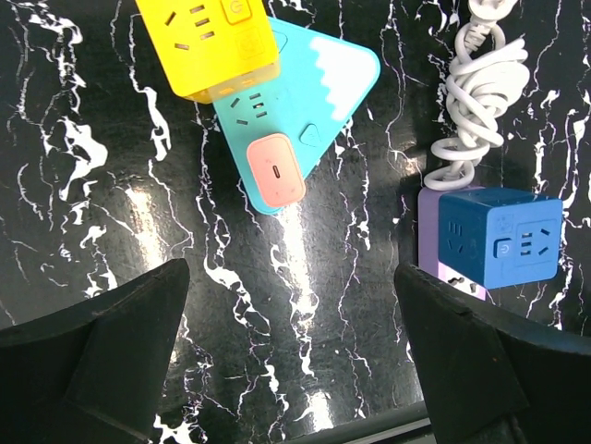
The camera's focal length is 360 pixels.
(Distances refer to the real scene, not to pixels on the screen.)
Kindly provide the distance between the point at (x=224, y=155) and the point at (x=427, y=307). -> 0.207 metres
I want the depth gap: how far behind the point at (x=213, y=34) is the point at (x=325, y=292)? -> 0.142 metres
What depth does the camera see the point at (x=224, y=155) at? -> 0.280 metres
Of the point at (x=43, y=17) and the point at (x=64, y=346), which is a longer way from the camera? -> the point at (x=43, y=17)
